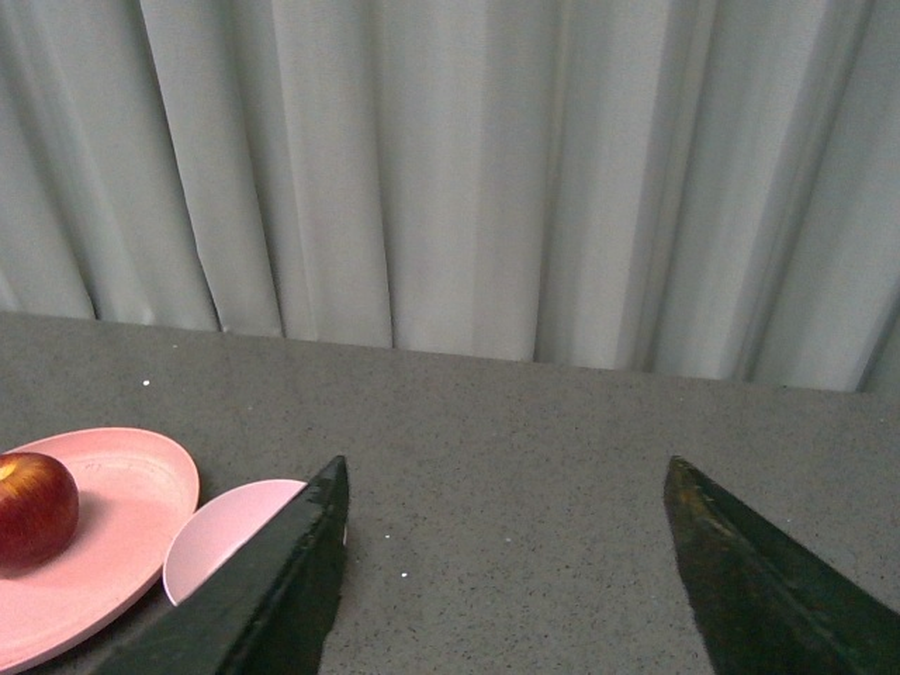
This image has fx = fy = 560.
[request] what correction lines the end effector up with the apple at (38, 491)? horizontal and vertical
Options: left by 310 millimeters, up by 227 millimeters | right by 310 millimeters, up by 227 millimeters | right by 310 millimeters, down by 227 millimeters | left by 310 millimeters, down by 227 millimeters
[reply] left by 310 millimeters, down by 227 millimeters
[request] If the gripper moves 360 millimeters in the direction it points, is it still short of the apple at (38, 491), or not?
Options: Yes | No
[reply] No
